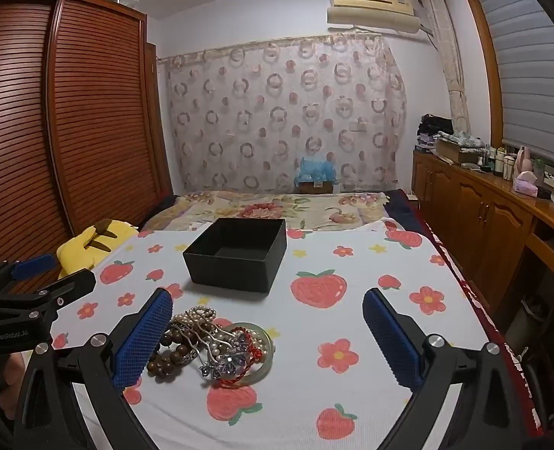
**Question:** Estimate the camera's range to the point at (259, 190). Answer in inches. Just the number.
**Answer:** 92.0

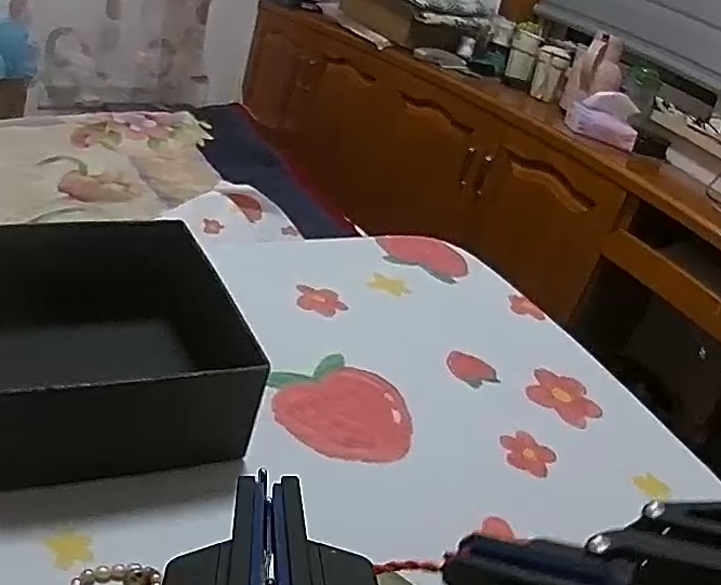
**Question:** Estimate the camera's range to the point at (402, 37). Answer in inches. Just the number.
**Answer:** 69.7

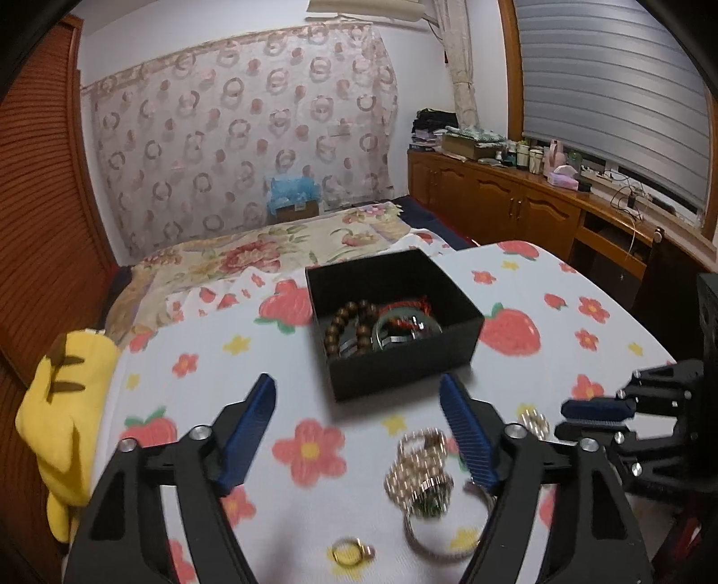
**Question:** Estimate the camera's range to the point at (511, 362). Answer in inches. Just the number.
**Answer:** 9.2

